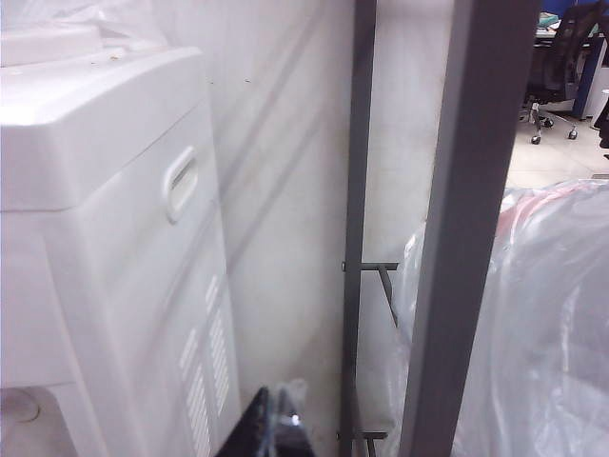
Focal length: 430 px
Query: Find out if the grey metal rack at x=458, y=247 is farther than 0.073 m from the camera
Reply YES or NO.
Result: YES
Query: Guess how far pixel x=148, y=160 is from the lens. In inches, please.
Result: 11.1
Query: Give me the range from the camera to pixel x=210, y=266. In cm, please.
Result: 45.0
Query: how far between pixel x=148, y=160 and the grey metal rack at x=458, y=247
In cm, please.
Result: 21.0
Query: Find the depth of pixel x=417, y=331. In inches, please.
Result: 7.0
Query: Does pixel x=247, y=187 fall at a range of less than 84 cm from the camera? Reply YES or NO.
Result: YES
